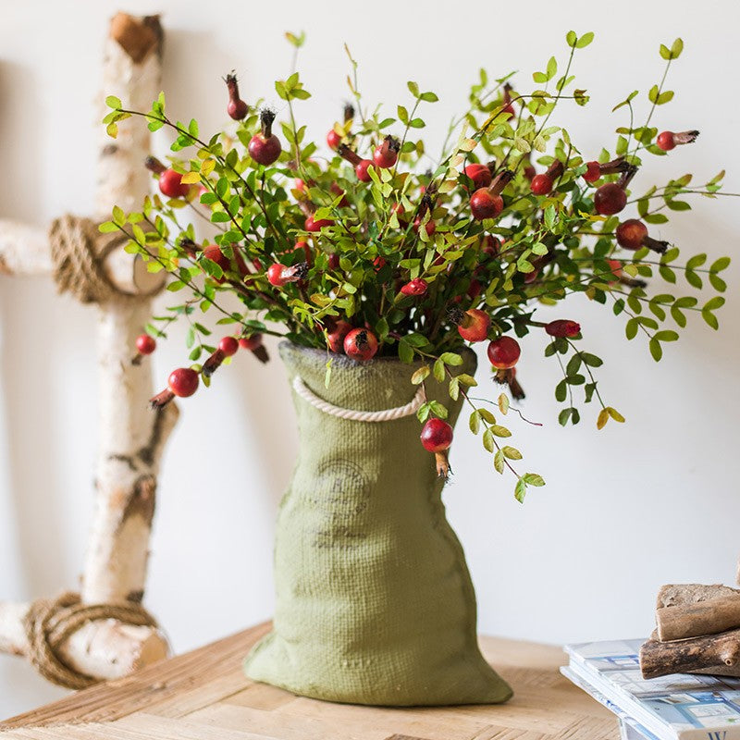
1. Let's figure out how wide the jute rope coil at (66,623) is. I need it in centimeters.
9.7 cm
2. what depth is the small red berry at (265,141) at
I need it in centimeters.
92.5 cm
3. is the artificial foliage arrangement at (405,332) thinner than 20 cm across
nope
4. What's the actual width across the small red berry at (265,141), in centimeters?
1.8 cm
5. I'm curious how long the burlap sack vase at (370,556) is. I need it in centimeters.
23.0 cm
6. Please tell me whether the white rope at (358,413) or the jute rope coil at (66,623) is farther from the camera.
the jute rope coil
